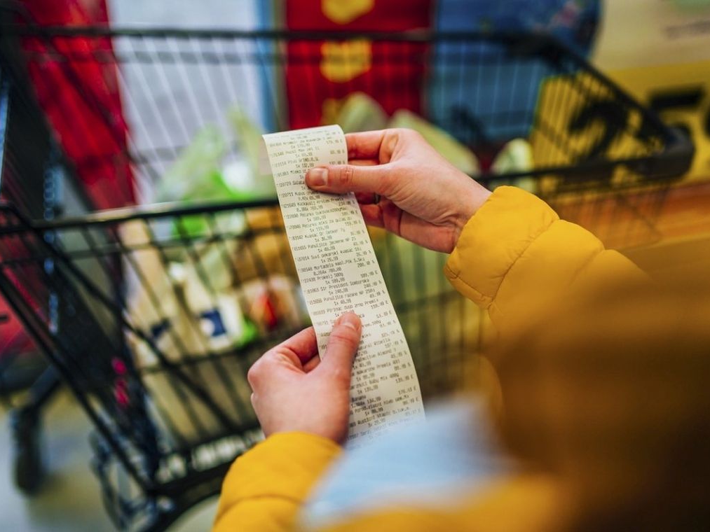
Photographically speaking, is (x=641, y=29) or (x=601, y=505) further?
(x=641, y=29)

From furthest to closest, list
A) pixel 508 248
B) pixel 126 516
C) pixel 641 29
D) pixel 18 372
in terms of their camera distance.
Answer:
pixel 641 29
pixel 18 372
pixel 126 516
pixel 508 248

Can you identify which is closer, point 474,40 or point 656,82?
point 474,40

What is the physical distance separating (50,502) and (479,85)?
5.18ft

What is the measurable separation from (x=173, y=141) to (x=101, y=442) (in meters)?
0.90

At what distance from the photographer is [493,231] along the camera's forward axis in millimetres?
494

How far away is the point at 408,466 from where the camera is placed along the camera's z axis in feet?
1.00

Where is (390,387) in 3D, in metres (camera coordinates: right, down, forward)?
(0.03, 0.11, 0.44)

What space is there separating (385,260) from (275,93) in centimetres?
79

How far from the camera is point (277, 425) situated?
0.39 meters

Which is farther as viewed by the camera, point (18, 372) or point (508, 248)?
point (18, 372)

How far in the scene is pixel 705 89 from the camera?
156 centimetres

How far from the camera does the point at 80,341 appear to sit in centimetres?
86

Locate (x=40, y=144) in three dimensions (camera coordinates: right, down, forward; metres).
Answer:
(-0.64, -0.25, 1.02)

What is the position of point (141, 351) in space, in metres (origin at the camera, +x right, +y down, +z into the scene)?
(-0.38, 0.15, 0.90)

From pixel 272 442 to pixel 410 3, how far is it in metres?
1.48

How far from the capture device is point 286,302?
961mm

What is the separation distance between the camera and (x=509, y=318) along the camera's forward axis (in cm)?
46

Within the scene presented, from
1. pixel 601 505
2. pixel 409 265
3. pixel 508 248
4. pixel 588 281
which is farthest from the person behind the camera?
pixel 409 265

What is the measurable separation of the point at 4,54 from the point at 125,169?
15.0 inches

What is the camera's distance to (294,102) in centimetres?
156

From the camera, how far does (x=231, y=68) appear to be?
1530 mm

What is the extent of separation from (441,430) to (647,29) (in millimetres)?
1623
